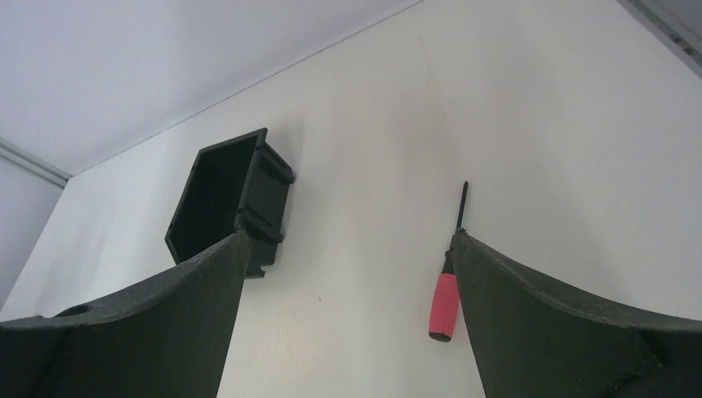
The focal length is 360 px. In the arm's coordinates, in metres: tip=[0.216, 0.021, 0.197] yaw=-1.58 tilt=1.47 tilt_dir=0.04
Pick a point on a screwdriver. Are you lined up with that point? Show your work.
Screwdriver: at (447, 300)
Going straight down, the gripper lands at: (445, 324)
Offset right in the picture ≈ 0.003 m
Offset up in the picture ≈ 0.019 m
Picture right, in the arm's axes = (cos(yaw), sin(yaw)) = (cos(-1.58), sin(-1.58)) = (-0.009, -1.000)
Picture up, in the arm's axes = (-sin(yaw), cos(yaw)) = (1.000, -0.009)
Move = offset right · picture right + offset up · picture up = 0.003 · (-0.009, -1.000) + 0.019 · (1.000, -0.009) = (0.019, -0.003) m
New position = tip + move = (0.216, 0.021) + (0.019, -0.003) = (0.235, 0.018) m
Distance to move = √(0.019² + (-0.003)²) = 0.019 m
Lined up (within 0.02 m)? 0.019 < 0.02, so yes
